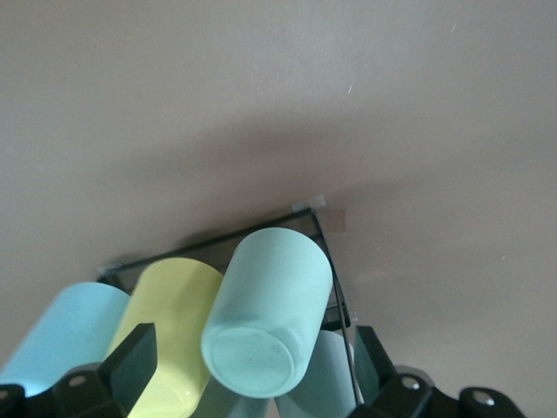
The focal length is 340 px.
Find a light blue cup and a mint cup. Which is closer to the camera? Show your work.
Light blue cup: at (65, 336), depth ≈ 21.3 cm
Mint cup: at (271, 310), depth ≈ 17.4 cm
Depths: 17.4 < 21.3
Closer to the camera: mint cup
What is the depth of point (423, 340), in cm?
35.8
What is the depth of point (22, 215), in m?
0.32
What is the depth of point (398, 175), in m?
0.30
